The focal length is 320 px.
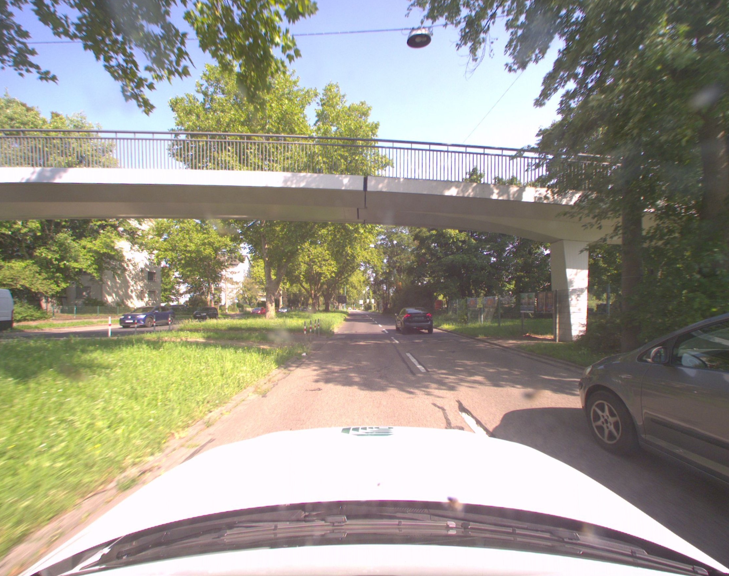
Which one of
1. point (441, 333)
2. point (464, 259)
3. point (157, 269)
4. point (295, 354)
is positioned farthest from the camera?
point (157, 269)

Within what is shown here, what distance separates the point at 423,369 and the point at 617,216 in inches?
216

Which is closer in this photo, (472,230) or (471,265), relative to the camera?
(472,230)

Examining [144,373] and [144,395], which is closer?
[144,395]

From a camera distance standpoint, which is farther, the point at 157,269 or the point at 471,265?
the point at 157,269

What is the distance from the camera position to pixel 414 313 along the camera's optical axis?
56.6 feet

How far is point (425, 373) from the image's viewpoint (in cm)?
707

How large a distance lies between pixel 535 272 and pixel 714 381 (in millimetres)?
25524

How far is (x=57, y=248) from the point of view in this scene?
1126 inches

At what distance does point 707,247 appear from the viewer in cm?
571

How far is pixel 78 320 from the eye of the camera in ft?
94.7

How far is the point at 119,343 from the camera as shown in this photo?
29.3 feet

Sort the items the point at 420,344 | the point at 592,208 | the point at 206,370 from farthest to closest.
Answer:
1. the point at 420,344
2. the point at 592,208
3. the point at 206,370

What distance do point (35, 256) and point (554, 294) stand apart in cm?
4203

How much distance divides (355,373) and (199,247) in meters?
36.3

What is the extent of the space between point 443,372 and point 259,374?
13.3ft

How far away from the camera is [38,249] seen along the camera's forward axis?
28573 millimetres

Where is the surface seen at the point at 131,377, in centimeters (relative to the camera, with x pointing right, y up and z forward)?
(-380, -146, 515)

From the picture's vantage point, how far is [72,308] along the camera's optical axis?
3749 centimetres

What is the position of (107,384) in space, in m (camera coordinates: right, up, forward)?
(-3.80, -1.41, 4.64)

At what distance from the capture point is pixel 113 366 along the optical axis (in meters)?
5.76

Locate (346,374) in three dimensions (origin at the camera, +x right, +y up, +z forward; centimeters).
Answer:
(-41, -194, 713)

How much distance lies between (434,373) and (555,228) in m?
8.44
